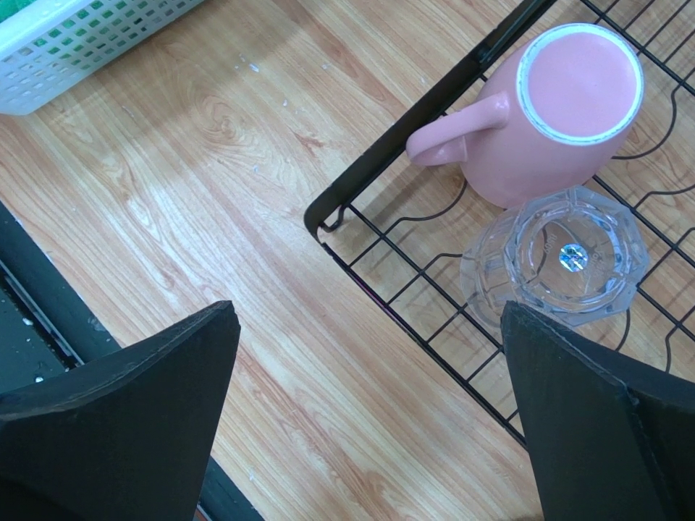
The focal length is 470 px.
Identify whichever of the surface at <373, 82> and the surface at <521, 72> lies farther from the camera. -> The surface at <373, 82>
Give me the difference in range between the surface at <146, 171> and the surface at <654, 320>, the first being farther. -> 0.047 metres
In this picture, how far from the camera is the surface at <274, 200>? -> 0.346 metres
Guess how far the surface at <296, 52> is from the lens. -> 0.356 metres
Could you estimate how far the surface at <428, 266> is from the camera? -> 0.315 metres
